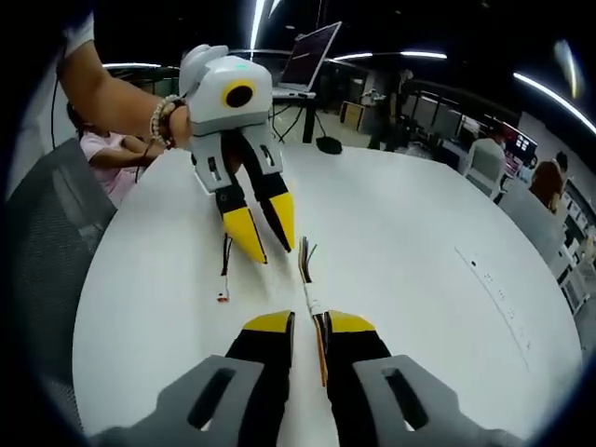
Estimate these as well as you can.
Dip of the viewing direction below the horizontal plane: 40°
